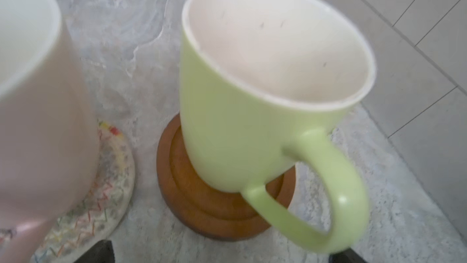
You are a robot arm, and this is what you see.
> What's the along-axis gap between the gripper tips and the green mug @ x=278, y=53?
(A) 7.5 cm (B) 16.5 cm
A
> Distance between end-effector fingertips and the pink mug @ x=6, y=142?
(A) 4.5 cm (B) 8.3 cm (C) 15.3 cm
B
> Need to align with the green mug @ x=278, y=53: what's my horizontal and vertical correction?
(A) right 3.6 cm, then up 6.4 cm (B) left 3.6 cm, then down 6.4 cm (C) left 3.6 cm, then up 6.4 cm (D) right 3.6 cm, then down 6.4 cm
A
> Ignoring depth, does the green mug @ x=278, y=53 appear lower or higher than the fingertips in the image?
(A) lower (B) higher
B
